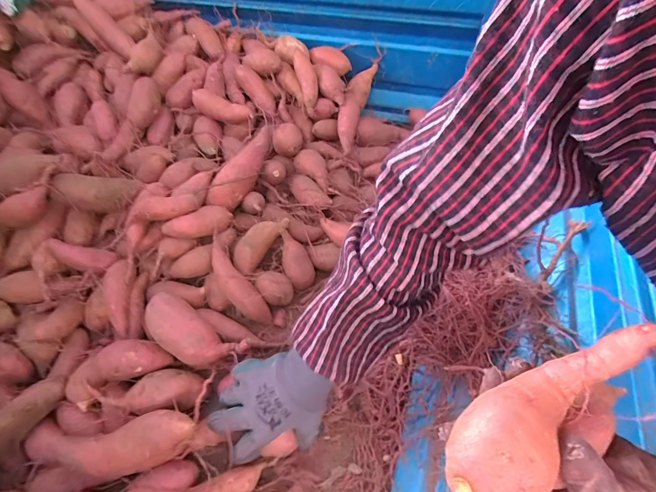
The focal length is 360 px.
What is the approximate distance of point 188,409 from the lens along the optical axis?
484 mm

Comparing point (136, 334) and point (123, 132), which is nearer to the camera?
point (136, 334)

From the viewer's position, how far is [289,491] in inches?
16.88

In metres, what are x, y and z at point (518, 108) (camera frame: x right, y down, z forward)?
(0.112, -0.081, 0.208)

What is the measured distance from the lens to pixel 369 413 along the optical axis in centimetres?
47.2

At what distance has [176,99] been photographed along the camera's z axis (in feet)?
2.26

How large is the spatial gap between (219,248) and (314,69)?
0.40 m

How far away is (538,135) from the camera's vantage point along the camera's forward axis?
0.635 feet

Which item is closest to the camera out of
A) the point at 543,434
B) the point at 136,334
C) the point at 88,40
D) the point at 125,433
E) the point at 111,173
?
the point at 543,434

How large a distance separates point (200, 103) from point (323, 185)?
10.94 inches

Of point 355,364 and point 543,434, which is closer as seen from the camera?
point 543,434

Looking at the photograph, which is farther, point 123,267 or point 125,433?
point 123,267

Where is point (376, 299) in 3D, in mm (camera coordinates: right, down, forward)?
(45, 49, 328)

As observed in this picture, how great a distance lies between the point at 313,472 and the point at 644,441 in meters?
0.34

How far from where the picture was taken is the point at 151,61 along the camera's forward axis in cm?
65.7

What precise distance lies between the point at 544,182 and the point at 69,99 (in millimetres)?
856

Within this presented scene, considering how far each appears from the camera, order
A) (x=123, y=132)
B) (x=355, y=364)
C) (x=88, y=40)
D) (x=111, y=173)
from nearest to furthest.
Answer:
(x=355, y=364) → (x=111, y=173) → (x=123, y=132) → (x=88, y=40)

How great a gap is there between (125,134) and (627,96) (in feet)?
2.38

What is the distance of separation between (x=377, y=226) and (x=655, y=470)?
24.0cm

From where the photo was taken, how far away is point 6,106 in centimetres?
64.6

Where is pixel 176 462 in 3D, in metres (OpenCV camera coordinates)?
(-0.182, 0.262, 0.429)

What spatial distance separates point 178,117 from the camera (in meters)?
0.70

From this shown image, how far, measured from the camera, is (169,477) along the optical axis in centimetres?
41.8
